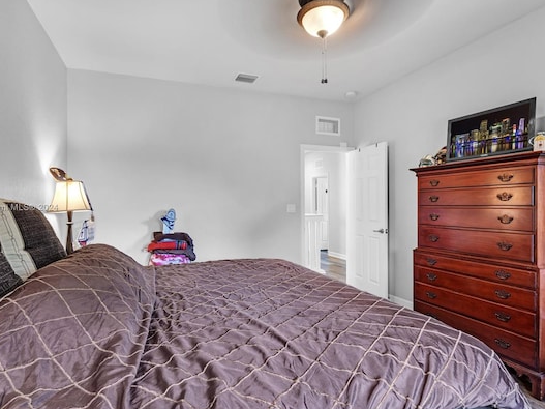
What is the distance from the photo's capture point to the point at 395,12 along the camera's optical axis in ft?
7.90

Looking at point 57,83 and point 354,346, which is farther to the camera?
point 57,83

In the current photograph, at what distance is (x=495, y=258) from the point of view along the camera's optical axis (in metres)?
2.38

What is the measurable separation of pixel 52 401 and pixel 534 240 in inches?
107

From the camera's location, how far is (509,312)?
7.38ft

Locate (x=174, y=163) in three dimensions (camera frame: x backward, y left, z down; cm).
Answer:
(-363, 118, -50)

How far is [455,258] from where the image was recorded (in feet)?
8.70

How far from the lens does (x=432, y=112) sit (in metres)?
3.43

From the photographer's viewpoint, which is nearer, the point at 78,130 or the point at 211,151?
the point at 78,130

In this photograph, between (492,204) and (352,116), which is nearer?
(492,204)

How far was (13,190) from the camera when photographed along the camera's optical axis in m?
1.84

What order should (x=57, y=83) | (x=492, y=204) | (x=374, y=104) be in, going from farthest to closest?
(x=374, y=104) > (x=57, y=83) > (x=492, y=204)

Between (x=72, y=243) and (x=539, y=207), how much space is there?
3.67 m

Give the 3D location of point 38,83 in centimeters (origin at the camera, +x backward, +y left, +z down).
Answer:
(-230, 181, -94)

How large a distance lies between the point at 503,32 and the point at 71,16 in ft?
11.7

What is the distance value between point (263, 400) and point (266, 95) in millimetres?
3871

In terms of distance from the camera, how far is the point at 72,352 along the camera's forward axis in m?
0.85

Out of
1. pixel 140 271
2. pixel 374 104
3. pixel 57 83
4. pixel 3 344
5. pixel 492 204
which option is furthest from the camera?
pixel 374 104

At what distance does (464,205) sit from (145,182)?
3188mm

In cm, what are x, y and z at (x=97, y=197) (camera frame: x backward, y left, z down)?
(-330, 194, -8)

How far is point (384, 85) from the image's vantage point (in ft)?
13.1

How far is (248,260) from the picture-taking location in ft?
8.48

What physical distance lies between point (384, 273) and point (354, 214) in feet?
3.04
